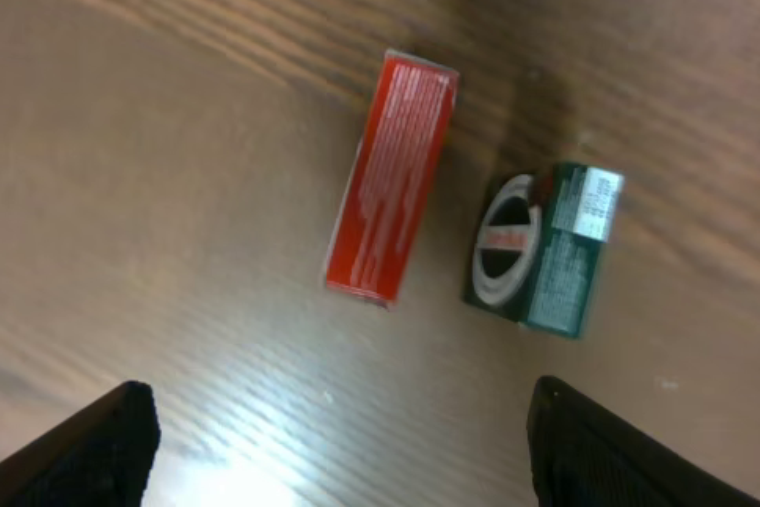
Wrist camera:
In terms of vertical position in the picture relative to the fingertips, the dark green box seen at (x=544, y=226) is further up.
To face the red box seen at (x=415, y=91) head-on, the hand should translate 0.030 metres to the right and 0.036 metres up.
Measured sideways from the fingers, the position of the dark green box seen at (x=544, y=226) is 0.077 metres to the right.
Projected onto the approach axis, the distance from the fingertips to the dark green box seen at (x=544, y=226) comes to 0.094 metres.
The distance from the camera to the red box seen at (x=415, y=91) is 0.180 metres.
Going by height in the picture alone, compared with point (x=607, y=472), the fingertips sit higher.
